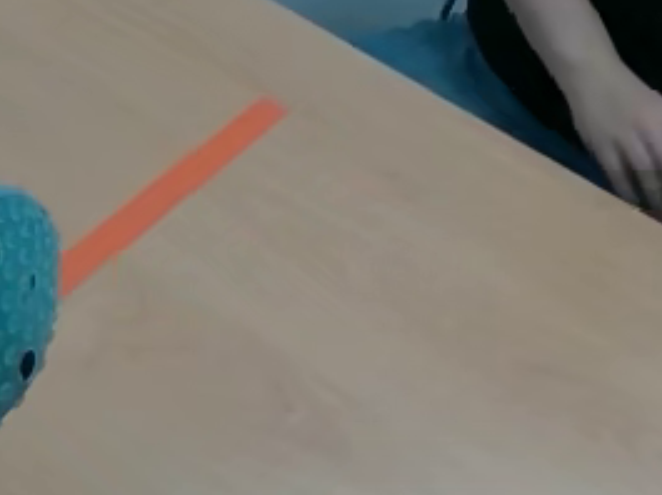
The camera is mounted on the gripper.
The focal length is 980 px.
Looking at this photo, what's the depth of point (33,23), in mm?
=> around 640 millimetres
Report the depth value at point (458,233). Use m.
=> around 0.607 metres
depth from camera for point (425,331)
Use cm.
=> around 54.9 centimetres
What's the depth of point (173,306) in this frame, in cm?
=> around 52.1 centimetres
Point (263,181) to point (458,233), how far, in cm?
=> around 12.2 centimetres
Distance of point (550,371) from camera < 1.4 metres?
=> yes
